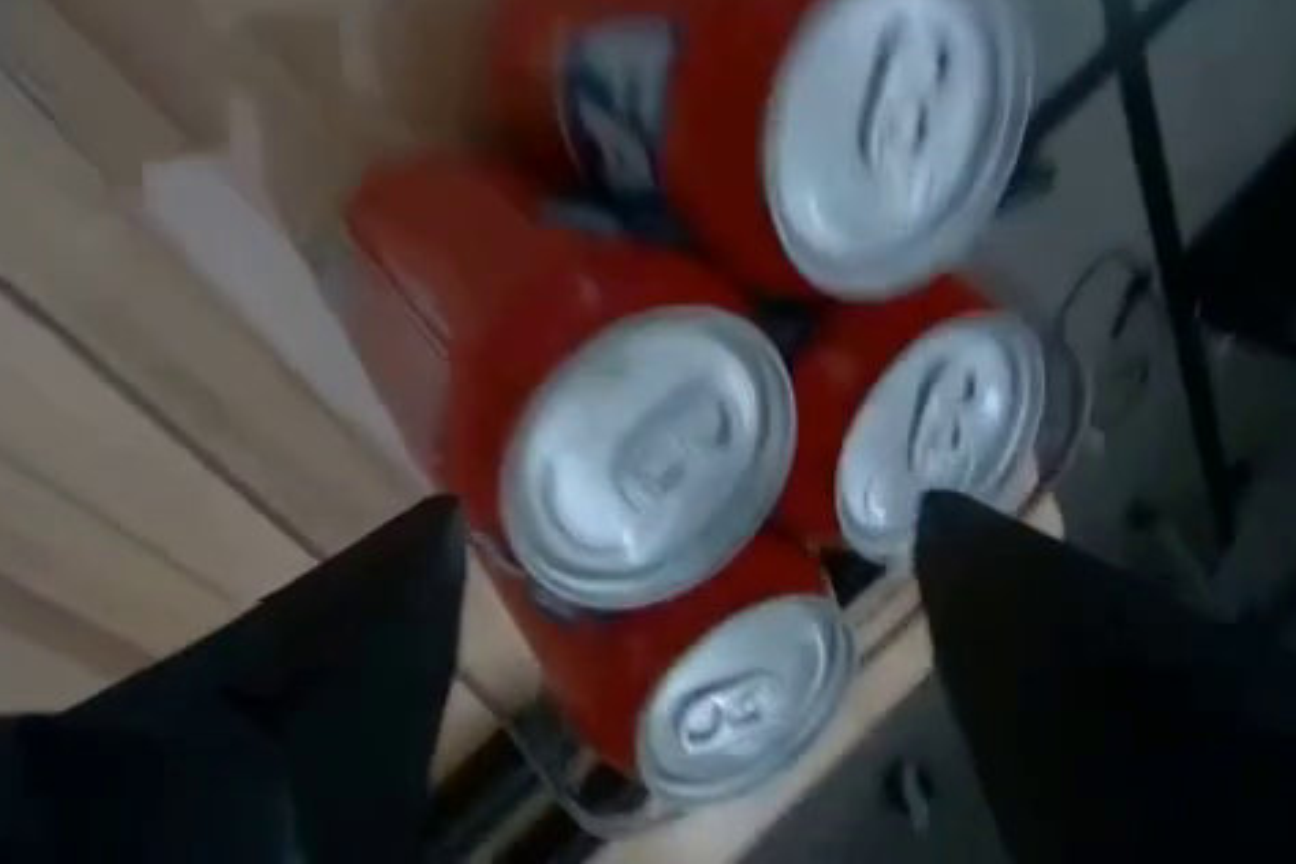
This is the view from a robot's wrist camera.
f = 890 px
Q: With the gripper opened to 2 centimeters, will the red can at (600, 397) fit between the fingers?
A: no
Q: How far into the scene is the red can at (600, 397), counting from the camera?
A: 13.4 centimeters
